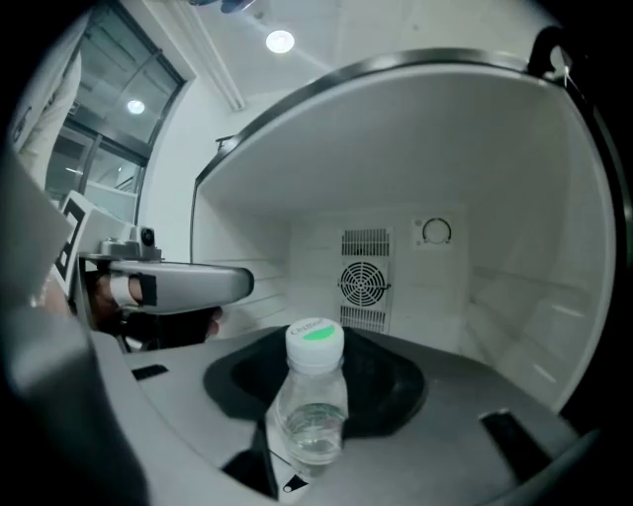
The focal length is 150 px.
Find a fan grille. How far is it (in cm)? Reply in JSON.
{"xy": [363, 285], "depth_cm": 25.3}
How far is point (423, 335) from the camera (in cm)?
20.3
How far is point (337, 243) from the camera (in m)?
0.289
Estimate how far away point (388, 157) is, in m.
0.114
